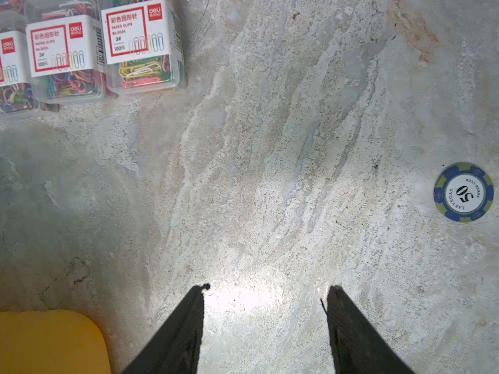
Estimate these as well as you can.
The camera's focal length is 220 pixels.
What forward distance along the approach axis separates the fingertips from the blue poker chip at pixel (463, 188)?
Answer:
8 centimeters or so.
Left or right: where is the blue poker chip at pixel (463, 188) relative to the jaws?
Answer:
Right for the blue poker chip at pixel (463, 188).
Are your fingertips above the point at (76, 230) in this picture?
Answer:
No.
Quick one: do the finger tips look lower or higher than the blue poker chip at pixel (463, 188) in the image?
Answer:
In the image, the finger tips appear lower than the blue poker chip at pixel (463, 188).
